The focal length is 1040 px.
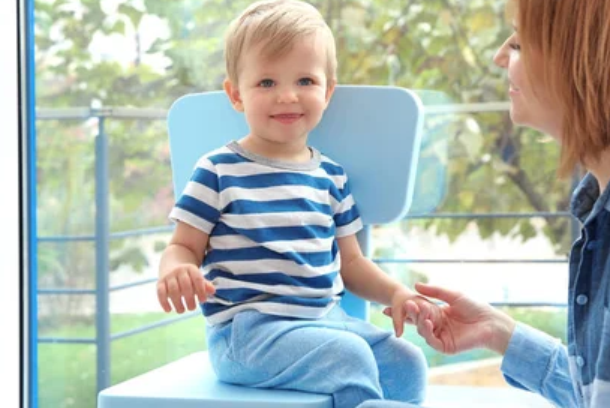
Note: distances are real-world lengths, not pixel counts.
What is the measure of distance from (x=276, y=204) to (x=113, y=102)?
0.64 meters

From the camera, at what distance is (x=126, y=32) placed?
177cm

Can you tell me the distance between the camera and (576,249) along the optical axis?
0.86m

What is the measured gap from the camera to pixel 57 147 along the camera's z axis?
5.85 ft

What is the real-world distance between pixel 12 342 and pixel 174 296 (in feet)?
2.53

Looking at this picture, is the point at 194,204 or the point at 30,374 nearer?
the point at 194,204

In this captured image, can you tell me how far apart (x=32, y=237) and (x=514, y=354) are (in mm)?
1009

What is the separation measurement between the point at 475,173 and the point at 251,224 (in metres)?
0.50

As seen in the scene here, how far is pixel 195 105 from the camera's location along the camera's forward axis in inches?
54.3

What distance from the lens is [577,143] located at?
2.78 ft

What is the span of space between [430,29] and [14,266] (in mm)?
785

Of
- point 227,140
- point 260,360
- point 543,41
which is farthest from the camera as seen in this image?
point 227,140

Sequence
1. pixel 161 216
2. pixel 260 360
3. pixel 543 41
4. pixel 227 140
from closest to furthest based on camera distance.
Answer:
pixel 543 41 < pixel 260 360 < pixel 227 140 < pixel 161 216

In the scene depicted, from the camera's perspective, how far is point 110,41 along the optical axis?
1778 millimetres

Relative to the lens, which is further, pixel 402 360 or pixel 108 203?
pixel 108 203

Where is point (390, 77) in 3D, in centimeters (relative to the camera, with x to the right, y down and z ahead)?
(13, -20, 160)

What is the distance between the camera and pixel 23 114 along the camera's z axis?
1774 mm

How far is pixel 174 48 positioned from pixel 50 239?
1.27 ft

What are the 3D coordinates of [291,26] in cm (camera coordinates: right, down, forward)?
(-2, -21, 123)

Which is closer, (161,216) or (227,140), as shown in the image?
(227,140)

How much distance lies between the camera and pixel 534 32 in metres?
0.85

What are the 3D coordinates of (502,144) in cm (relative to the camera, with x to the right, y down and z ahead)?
(30, -9, 156)

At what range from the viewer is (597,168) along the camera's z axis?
879 mm
